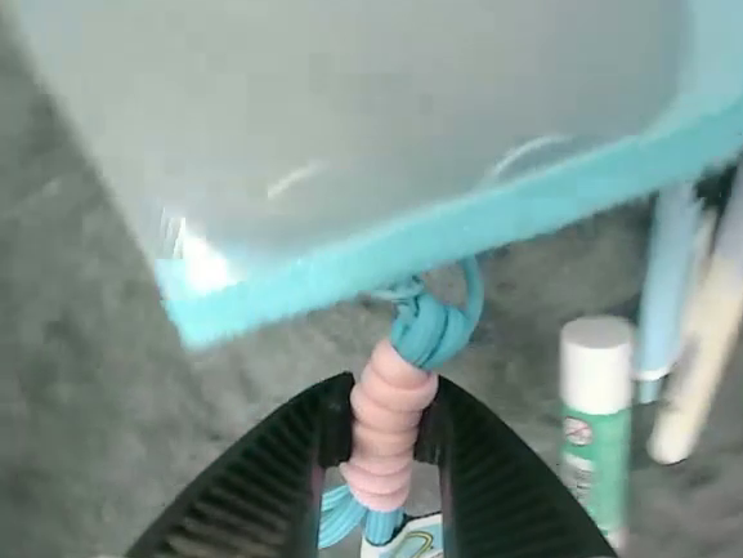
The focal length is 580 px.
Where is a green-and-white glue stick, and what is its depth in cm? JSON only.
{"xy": [595, 416], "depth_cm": 17.0}
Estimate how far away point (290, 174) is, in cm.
15.2
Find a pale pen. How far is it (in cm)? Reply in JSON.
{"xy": [721, 339], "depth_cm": 16.5}
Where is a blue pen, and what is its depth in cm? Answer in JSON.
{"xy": [670, 280], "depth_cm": 15.8}
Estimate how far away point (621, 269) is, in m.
0.163
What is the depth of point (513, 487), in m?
0.097
